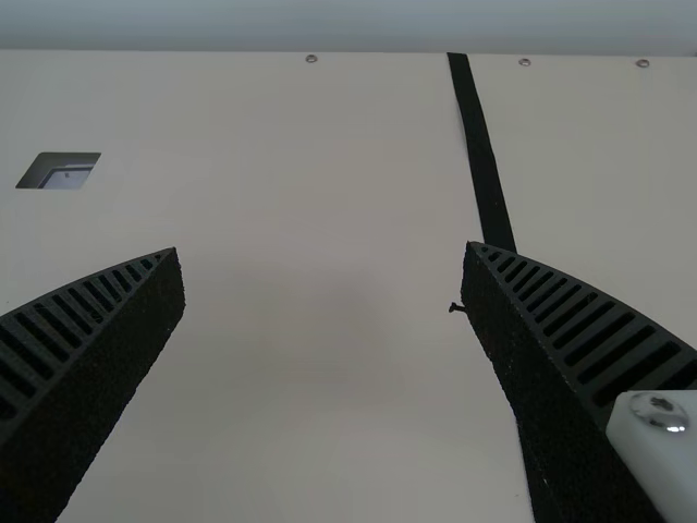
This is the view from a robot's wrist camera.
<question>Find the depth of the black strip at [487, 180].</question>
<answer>39.0 cm.</answer>
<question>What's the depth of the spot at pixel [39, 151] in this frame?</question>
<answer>42.4 cm.</answer>
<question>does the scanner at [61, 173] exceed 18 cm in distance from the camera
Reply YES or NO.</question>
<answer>YES.</answer>
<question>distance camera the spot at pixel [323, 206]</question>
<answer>37.2 cm.</answer>
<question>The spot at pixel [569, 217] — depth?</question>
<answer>36.2 cm.</answer>
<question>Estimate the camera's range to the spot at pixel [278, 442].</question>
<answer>25.5 cm.</answer>
